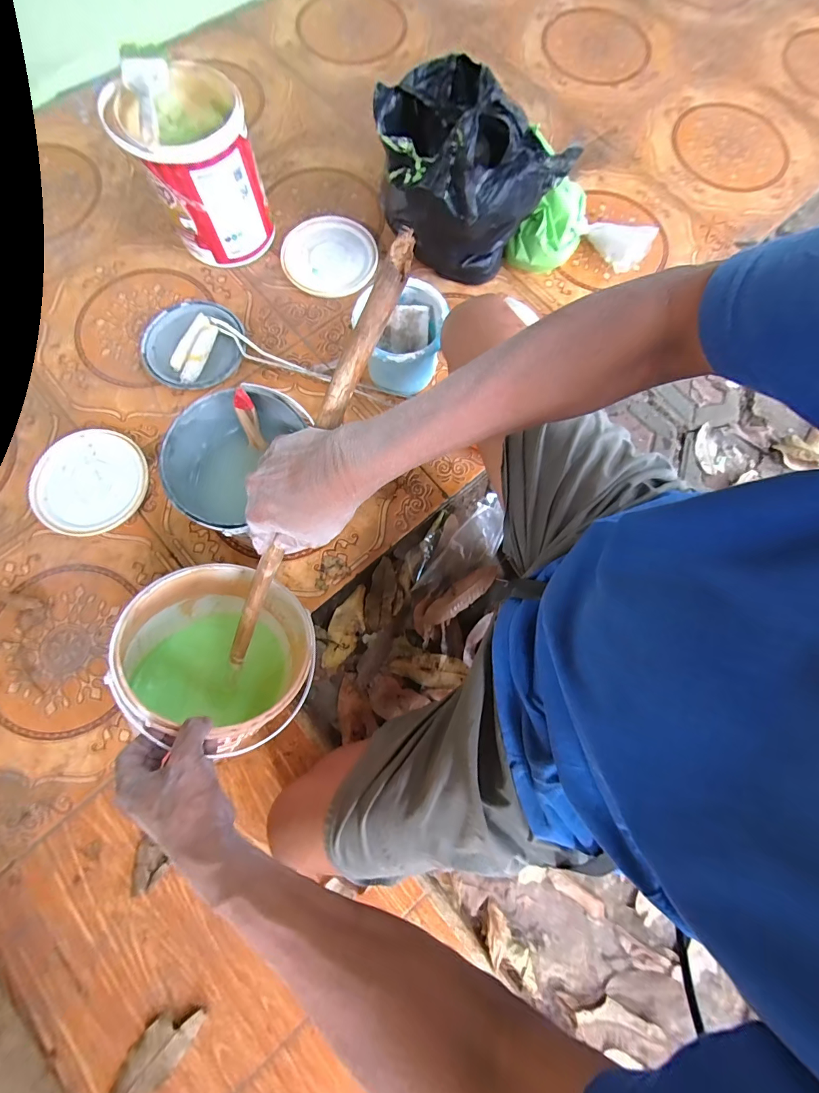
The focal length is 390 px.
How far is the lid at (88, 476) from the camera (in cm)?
63.8
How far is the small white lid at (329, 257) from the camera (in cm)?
75.6
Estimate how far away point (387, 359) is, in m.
0.574
